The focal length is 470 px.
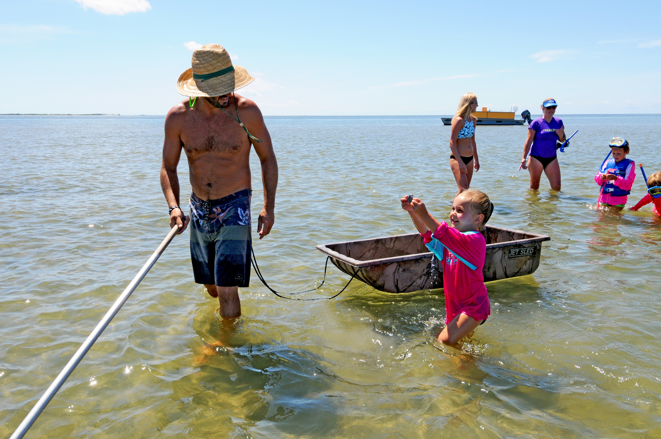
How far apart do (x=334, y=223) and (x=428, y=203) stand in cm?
268

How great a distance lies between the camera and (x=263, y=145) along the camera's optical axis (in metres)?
3.92

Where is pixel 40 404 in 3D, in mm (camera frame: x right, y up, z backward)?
(-1395, -891, -2254)

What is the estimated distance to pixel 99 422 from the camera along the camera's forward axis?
3148 millimetres

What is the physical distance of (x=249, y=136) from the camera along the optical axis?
12.6 ft

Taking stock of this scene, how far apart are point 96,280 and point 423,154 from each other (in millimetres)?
20295

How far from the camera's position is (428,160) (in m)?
20.9

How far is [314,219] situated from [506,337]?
204 inches

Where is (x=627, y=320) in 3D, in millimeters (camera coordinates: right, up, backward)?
(2928, -996, -4621)

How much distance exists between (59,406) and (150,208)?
7070 mm

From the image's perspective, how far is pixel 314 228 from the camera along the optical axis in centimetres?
838

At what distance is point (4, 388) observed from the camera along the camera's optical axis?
139 inches

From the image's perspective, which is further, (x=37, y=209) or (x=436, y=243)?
(x=37, y=209)

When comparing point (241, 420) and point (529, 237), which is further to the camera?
point (529, 237)

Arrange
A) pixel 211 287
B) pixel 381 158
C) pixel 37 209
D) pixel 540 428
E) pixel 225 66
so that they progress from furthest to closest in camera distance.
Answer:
pixel 381 158
pixel 37 209
pixel 211 287
pixel 225 66
pixel 540 428

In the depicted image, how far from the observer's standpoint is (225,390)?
3.51m

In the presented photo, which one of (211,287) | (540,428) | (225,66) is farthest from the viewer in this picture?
(211,287)

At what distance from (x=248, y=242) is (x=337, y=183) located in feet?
31.4

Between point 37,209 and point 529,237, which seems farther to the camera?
point 37,209

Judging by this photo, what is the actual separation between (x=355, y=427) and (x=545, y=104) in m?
8.54

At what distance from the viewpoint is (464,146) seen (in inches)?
313

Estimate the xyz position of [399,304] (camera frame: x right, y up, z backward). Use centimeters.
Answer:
(75, -93, -512)

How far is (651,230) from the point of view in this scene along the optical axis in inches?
313
